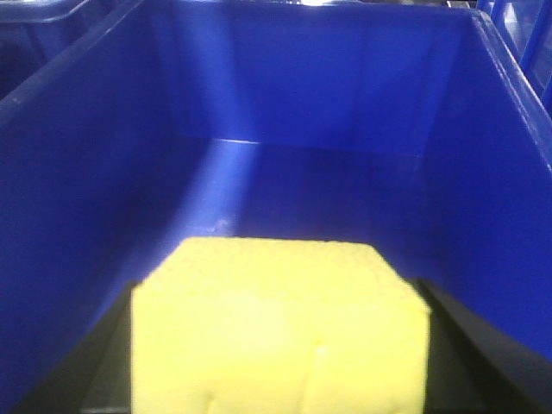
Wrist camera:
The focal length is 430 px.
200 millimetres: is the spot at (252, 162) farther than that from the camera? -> Yes.
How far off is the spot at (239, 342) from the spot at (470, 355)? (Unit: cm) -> Looks like 4 centimetres.
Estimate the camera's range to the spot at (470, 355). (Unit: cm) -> Around 8 centimetres.
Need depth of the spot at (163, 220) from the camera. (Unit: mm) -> Somewhere near 432 millimetres.
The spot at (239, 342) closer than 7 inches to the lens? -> Yes.
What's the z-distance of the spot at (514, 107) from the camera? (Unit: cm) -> I'd say 29 centimetres.
